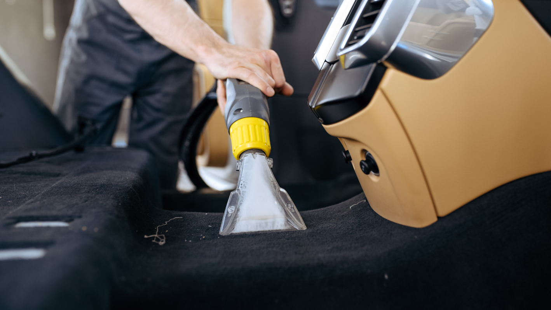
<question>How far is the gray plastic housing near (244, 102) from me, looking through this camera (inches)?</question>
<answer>20.3 inches</answer>
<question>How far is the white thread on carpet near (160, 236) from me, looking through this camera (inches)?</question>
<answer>16.8 inches</answer>
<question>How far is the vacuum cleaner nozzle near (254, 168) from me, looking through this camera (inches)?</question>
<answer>18.7 inches</answer>
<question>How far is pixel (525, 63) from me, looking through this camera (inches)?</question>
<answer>16.0 inches</answer>
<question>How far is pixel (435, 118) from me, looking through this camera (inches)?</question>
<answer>15.4 inches</answer>
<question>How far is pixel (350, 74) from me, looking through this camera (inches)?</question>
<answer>15.7 inches</answer>
